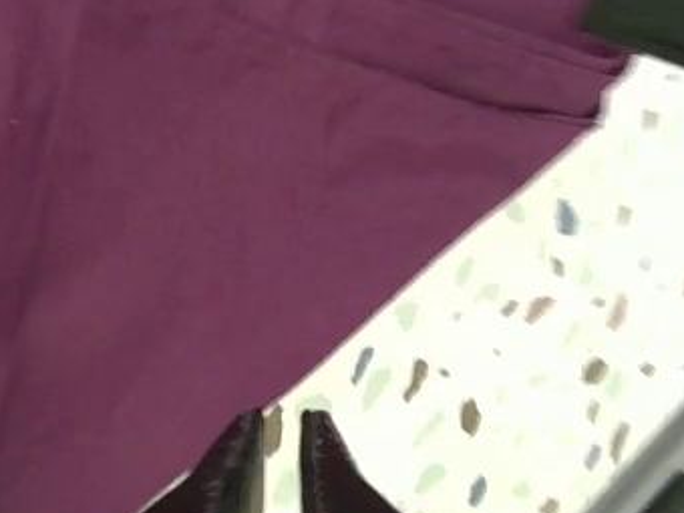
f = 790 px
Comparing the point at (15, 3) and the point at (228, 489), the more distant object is the point at (15, 3).
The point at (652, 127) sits 398 millimetres from the camera.
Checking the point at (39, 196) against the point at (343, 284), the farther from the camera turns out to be the point at (343, 284).
